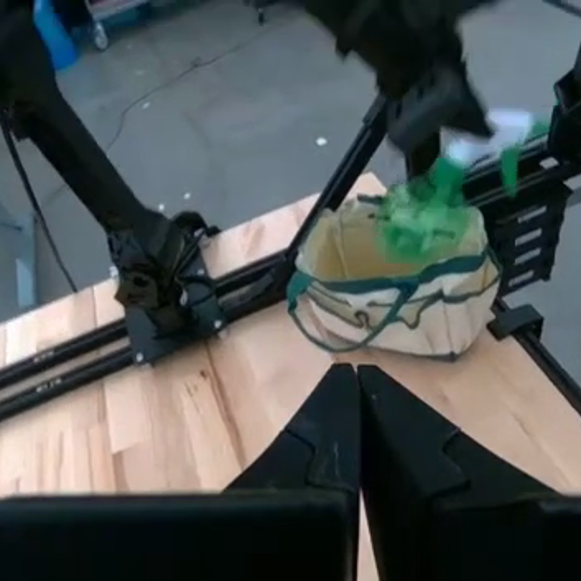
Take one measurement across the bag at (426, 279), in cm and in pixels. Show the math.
Physical span ~ 20.6 cm
Edges: (296, 271), (498, 284)
Span in the image = sqrt((498 - 296)**2 + (284 - 271)**2) = 202 px
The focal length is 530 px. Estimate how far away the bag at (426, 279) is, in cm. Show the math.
Distance = focal length * physical span / span in the image = 530 * 20.6 / 202 = 54.0 cm
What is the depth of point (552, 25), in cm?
283.8
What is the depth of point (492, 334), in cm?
61.3
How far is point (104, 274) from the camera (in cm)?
219.1
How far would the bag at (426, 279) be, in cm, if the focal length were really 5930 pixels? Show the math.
Distance = focal length * physical span / span in the image = 5930 * 20.6 / 202 = 604.7 cm
